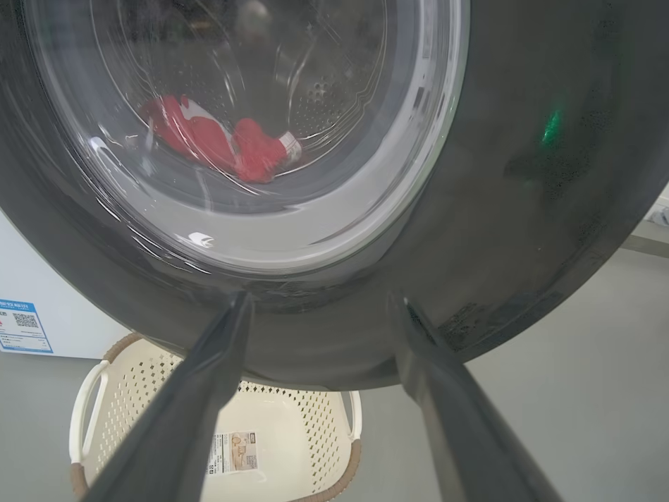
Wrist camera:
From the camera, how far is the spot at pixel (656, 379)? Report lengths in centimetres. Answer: Somewhere near 87.4 centimetres.
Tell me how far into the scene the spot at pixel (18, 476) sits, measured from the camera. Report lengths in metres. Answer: 0.379 metres from the camera.
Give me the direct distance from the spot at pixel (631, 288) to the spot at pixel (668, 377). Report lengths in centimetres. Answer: It's about 41.0 centimetres.
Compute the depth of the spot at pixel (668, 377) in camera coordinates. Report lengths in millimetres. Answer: It's roughly 893 millimetres from the lens.
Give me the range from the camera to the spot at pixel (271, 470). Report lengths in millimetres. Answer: I'd say 466 millimetres.
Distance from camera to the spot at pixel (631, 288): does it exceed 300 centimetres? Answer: No.
